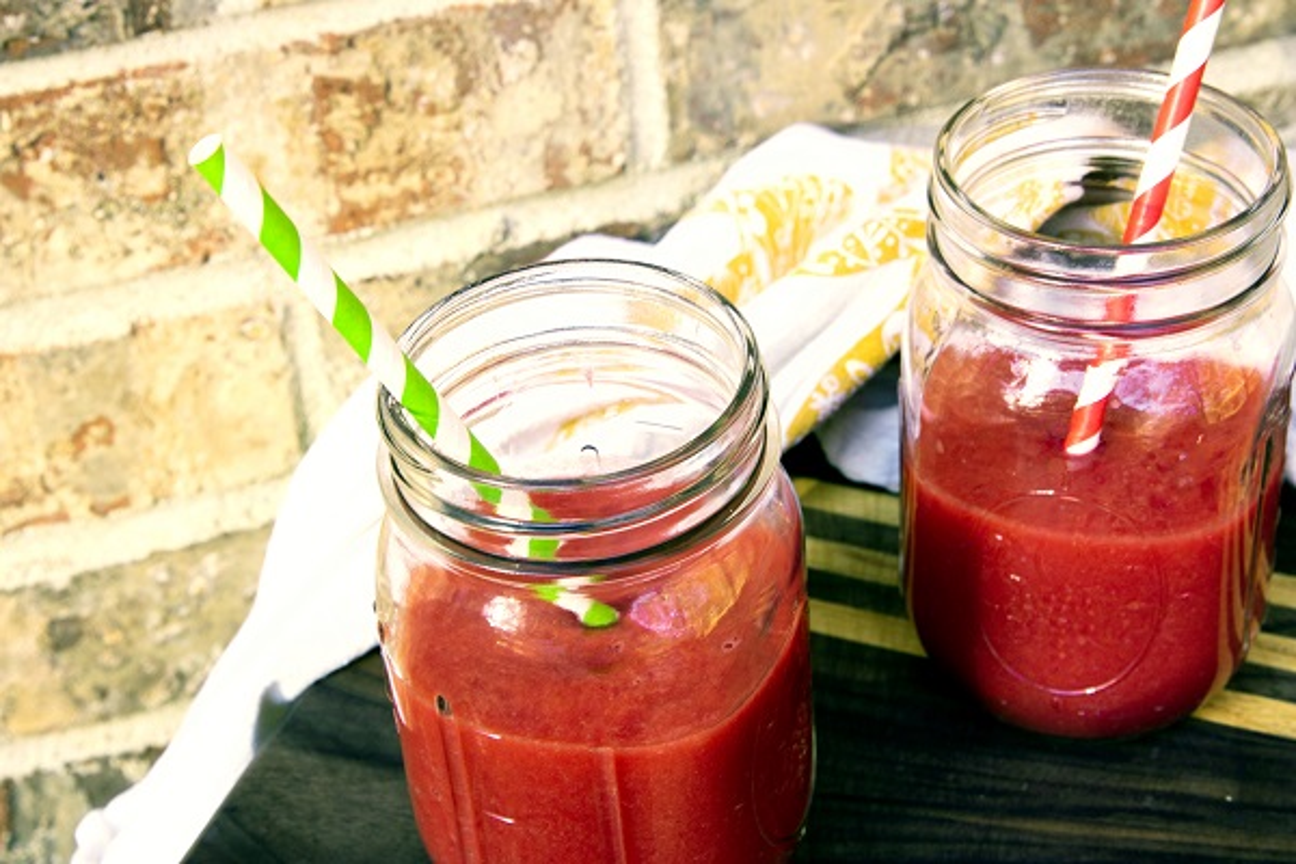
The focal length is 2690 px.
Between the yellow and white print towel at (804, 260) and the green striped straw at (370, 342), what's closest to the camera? Closer: the green striped straw
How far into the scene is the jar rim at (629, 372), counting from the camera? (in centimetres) Somewhere near 53.1 centimeters.
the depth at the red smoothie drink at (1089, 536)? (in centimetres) About 52.1 centimeters from the camera.
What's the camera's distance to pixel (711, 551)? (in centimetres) Roughly 48.0 centimeters from the viewpoint.
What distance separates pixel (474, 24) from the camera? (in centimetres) I'd say 65.3 centimeters.
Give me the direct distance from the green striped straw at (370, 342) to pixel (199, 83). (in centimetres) About 20.5 centimeters.
